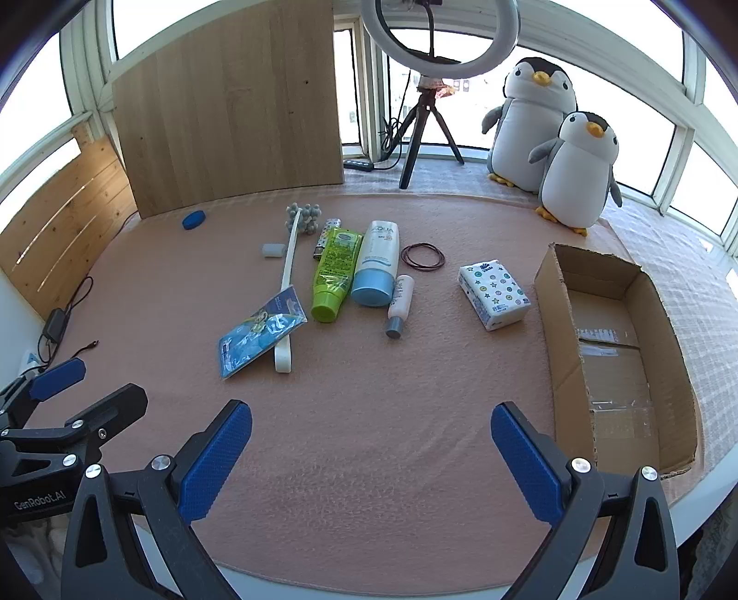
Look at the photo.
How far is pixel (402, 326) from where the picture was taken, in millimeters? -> 280 millimeters
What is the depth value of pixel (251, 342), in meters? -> 0.268 meters
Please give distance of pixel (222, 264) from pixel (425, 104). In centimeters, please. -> 43.9 centimeters
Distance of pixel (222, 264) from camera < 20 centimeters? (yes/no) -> no
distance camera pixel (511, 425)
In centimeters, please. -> 8.8 centimeters
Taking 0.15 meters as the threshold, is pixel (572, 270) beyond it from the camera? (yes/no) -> yes
